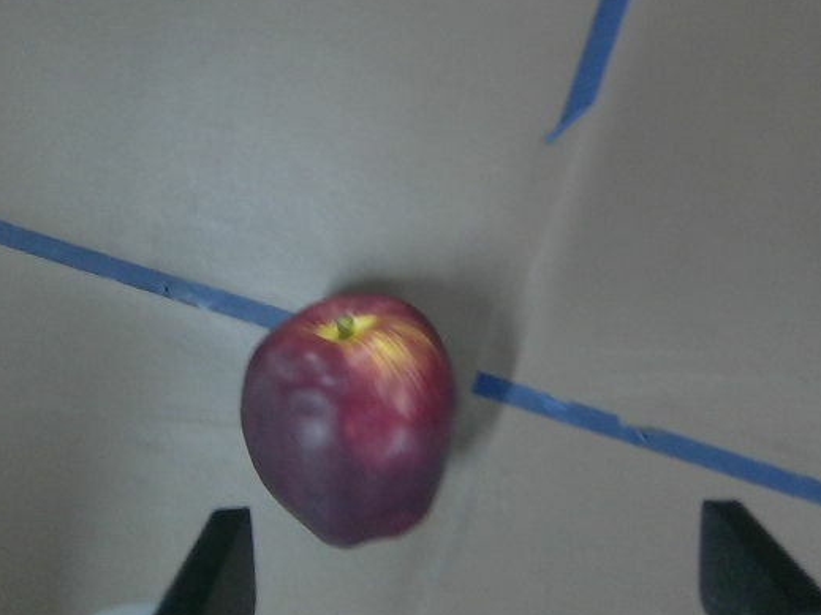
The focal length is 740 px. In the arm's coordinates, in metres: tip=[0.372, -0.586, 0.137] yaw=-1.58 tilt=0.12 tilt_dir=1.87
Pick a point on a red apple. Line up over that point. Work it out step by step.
Red apple: pixel (348, 399)
Spot straight below the gripper: (486, 351)
Error right in the image ≈ -0.043 m
Error up in the image ≈ 0.000 m
Image right, in the arm's axes = (cos(yaw), sin(yaw)) = (cos(-1.58), sin(-1.58)) = (-0.009, -1.000)
Image up, in the arm's axes = (-sin(yaw), cos(yaw)) = (1.000, -0.009)
Move = error right · image right + error up · image up = -0.043 · (-0.009, -1.000) + 0.000 · (1.000, -0.009) = (0.000, 0.043) m
Goal = tip + move = (0.372, -0.586) + (0.000, 0.043) = (0.372, -0.543) m
Distance to move = √(0.000² + 0.043²) = 0.043 m
Lined up before moving (within 0.02 m)? 0.043 ≥ 0.02, so no
